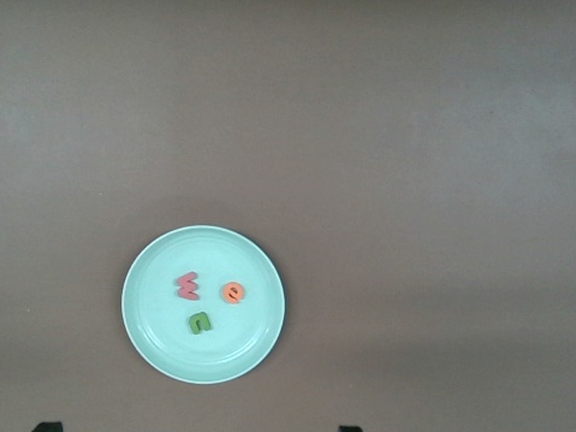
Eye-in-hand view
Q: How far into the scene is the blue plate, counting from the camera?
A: 59.7 cm
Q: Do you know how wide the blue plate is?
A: 20.1 cm
